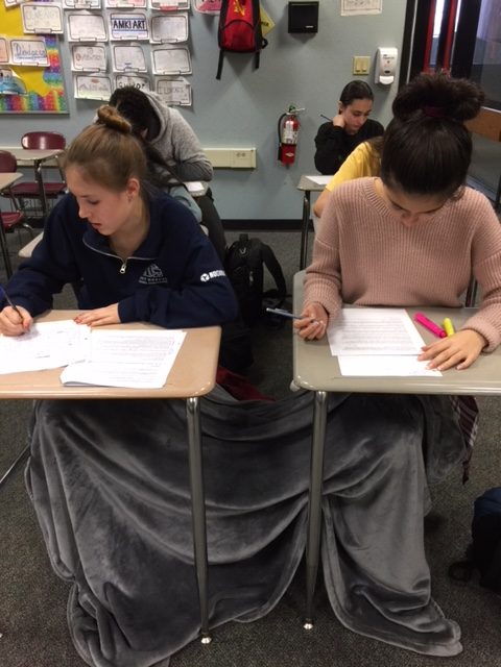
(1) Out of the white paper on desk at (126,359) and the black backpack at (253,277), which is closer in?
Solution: The white paper on desk
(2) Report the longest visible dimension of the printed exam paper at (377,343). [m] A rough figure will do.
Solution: 0.3 m
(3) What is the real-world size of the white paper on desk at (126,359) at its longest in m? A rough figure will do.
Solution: 0.3 m
